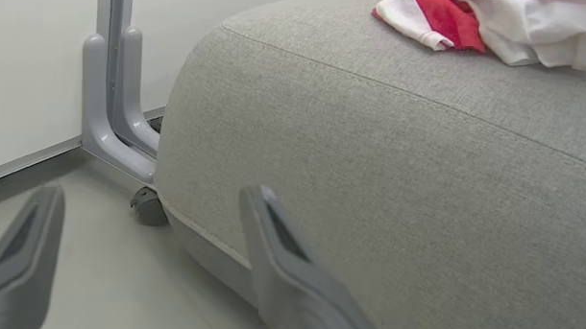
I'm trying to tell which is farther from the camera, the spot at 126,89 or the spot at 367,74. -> spot at 126,89
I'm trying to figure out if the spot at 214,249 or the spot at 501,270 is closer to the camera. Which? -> spot at 501,270
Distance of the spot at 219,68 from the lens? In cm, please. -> 45.9
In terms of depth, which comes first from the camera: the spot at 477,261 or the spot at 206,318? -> spot at 477,261
